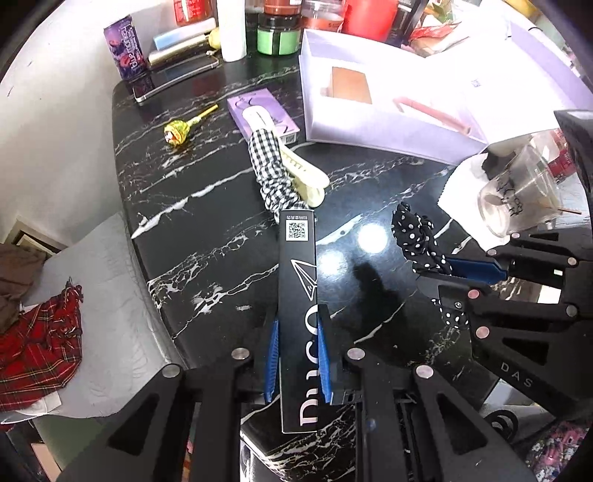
The camera sees the long black box seen at (298, 282) at a depth of 4.2 inches.
The black marble table seen at (208, 230) lies at roughly 7.1 inches from the camera.
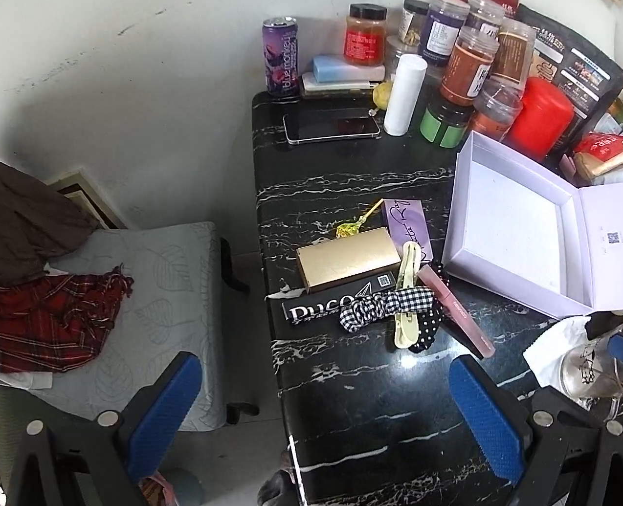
The camera sees the open lilac box seen at (509, 225) at a depth of 14.4 inches.
The gold flat box seen at (348, 265) lies at roughly 11.7 inches from the camera.
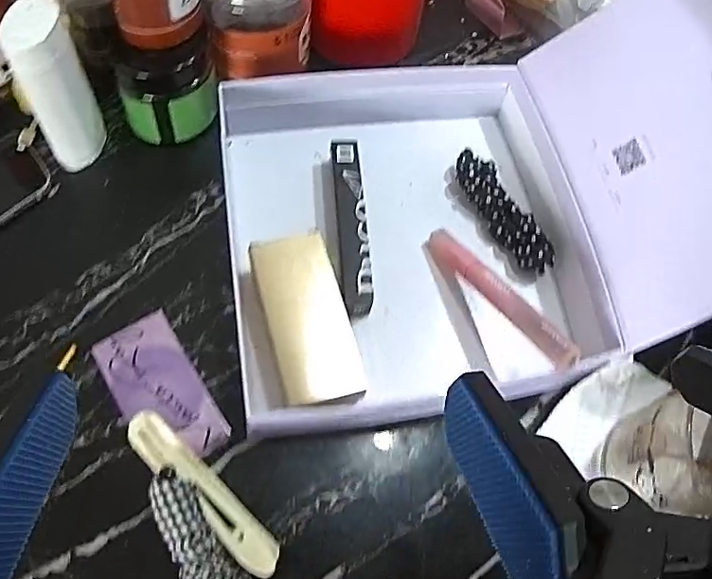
The camera sees the cream hair clip seen at (203, 492) at a depth of 11.7 inches.
Pixel (228, 538) lies at roughly 11.2 inches from the camera.
